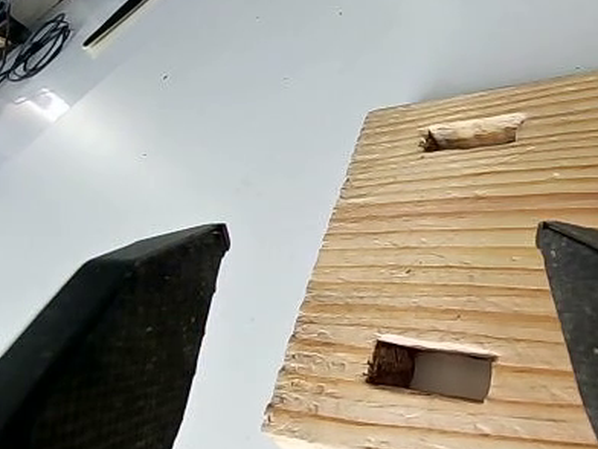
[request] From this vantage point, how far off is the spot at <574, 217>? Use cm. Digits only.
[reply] 13.2
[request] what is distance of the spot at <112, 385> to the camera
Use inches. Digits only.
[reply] 2.6
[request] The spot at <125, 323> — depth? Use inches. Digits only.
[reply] 2.7
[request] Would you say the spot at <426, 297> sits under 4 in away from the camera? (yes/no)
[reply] no
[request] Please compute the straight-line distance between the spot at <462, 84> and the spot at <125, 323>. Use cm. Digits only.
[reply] 20.7
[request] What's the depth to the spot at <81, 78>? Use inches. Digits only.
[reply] 20.7
